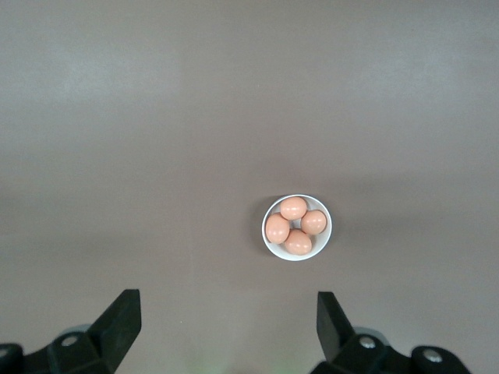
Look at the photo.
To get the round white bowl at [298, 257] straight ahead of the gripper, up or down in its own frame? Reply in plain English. For pointing at the round white bowl at [298, 257], the required vertical shift in the gripper frame is down.
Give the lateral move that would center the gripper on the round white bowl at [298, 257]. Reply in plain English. Measured left/right from the fingertips, the round white bowl at [298, 257] sits 9.5cm right.
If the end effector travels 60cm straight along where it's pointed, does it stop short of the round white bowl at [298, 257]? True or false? false
